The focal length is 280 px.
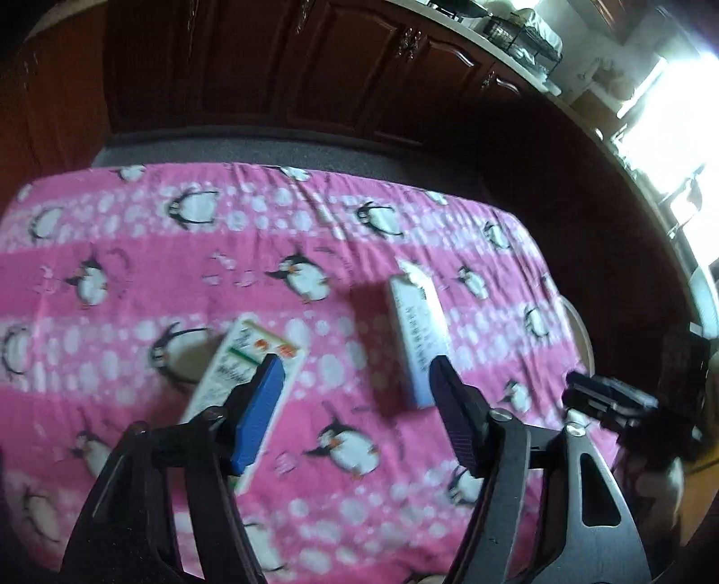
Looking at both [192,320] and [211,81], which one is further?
[211,81]

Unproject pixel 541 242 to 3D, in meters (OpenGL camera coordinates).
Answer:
(0.932, 0.264, -1.160)

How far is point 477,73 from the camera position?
854mm

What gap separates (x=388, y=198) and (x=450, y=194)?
1.189m

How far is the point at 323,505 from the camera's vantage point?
15.0 centimetres

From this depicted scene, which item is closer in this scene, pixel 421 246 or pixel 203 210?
pixel 203 210

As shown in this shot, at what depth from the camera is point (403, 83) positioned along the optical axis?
906 mm

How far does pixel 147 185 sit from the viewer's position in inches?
8.03

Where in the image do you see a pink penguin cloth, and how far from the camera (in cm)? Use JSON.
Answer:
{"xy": [179, 270], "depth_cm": 18.8}

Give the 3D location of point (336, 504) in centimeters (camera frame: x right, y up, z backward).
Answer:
(-1.4, -14.6, -15.2)

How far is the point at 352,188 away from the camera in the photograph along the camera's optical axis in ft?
0.974

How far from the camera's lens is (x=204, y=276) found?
7.64 inches

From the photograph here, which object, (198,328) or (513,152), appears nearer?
(198,328)

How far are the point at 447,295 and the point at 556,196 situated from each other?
49.41 inches

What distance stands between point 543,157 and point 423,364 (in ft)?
4.716

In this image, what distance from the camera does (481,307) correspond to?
28.5cm

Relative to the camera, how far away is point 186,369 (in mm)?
161

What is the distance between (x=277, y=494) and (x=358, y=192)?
0.297 m
